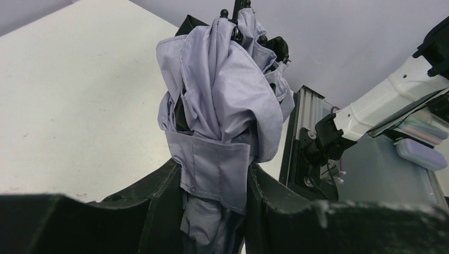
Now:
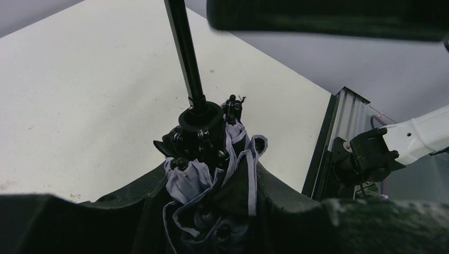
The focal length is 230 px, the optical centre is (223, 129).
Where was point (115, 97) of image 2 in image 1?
[105, 102]
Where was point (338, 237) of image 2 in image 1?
on the gripper
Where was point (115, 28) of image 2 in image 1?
[95, 37]
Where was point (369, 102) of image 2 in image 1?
[324, 98]
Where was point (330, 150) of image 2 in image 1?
[297, 139]
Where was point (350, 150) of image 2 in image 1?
[313, 137]
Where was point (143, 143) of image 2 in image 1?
[138, 143]
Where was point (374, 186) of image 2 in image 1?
[335, 166]
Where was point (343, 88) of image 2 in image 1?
[303, 87]
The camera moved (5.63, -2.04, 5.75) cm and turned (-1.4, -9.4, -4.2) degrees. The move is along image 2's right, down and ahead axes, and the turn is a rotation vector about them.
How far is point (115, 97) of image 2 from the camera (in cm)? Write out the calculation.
Same point in image 1: (105, 102)
Lens distortion: small
Without the rotation = (105, 102) rotated by (1.4, 9.4, 4.2) degrees = (151, 92)
Shift in x = 151 - 115 = 36 px
Pixels from centre = 151 - 223 = -72 px
Depth = (focal length * move right - pixels from centre * move ahead) / shift = (230 * 5.63 - (-72) * 5.75) / 36 = (1294.9 - (-414)) / 36 = 1708.9 / 36 = 47.5 cm
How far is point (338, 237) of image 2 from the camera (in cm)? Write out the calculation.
Same point in image 1: it moves with the camera, so can't triangulate
Depth: about 3.0 cm
